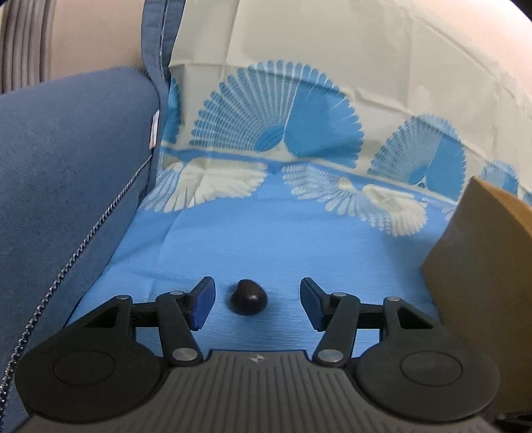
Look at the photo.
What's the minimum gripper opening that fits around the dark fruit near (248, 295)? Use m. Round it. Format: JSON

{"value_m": 0.03}

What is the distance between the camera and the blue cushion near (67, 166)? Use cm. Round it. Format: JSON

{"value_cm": 14}

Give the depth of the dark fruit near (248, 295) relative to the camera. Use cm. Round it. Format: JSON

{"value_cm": 18}

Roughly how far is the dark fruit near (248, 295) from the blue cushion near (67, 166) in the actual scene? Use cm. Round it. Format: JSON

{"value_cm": 17}

